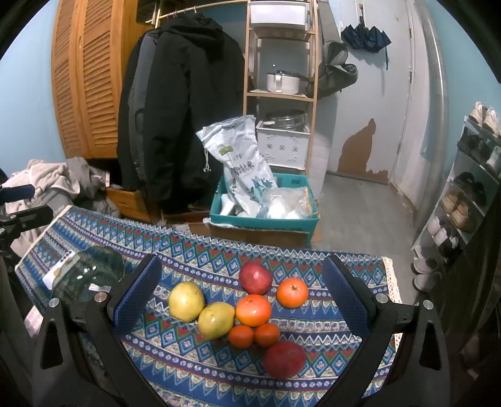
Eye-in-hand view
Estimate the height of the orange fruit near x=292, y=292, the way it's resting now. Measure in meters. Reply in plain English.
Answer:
It's 0.053 meters tall.
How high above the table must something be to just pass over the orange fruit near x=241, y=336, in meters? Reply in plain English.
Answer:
It reaches 0.036 meters.
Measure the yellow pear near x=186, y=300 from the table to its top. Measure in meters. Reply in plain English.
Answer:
It stands 0.060 meters high.
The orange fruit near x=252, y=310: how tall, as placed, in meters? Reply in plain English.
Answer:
It stands 0.051 meters high.
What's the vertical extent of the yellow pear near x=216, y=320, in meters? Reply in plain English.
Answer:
Its top is 0.055 meters up.
